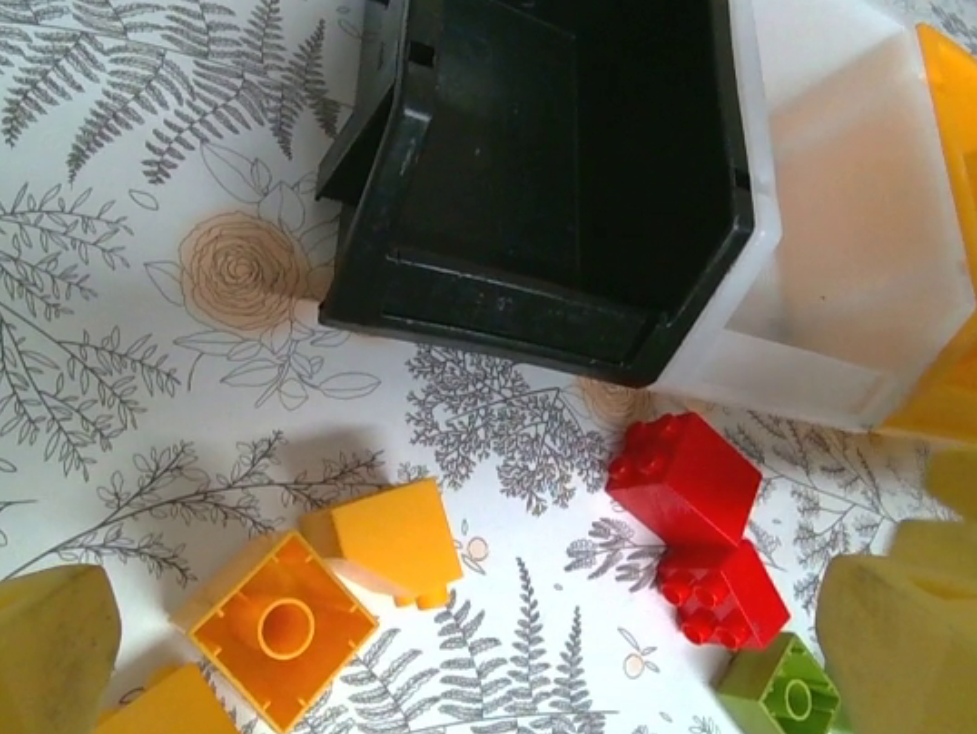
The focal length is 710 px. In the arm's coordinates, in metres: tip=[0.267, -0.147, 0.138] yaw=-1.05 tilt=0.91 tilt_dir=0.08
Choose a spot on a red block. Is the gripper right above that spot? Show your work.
Red block: pixel (678, 476)
Going straight down, the gripper lands at: (287, 592)
Offset right in the image ~ 0.133 m
Offset up in the image ~ 0.035 m
Image right, in the arm's axes = (cos(yaw), sin(yaw)) = (cos(-1.05), sin(-1.05)) = (0.498, -0.867)
Image up, in the arm's axes = (-sin(yaw), cos(yaw)) = (0.867, 0.498)
Move = offset right * image right + offset up * image up = 0.133 * (0.498, -0.867) + 0.035 * (0.867, 0.498) = (0.097, -0.098) m
Target = tip + move = (0.267, -0.147) + (0.097, -0.098) = (0.364, -0.245) m
Distance to move = sqrt(0.097**2 + (-0.098)**2) = 0.138 m
Lined up (within 0.02 m)? 0.138 >= 0.02, so no
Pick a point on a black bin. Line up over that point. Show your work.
Black bin: pixel (538, 169)
Going straight down, the gripper lands at: (287, 592)
Offset right in the image ~ 0.100 m
Offset up in the image ~ 0.160 m
Image right, in the arm's axes = (cos(yaw), sin(yaw)) = (cos(-1.05), sin(-1.05)) = (0.498, -0.867)
Image up, in the arm's axes = (-sin(yaw), cos(yaw)) = (0.867, 0.498)
Move = offset right * image right + offset up * image up = 0.100 * (0.498, -0.867) + 0.160 * (0.867, 0.498) = (0.189, -0.007) m
Target = tip + move = (0.267, -0.147) + (0.189, -0.007) = (0.456, -0.154) m
Distance to move = sqrt(0.189**2 + (-0.007)**2) = 0.189 m
Lined up to begin with (within 0.02 m)? 0.189 >= 0.02, so no
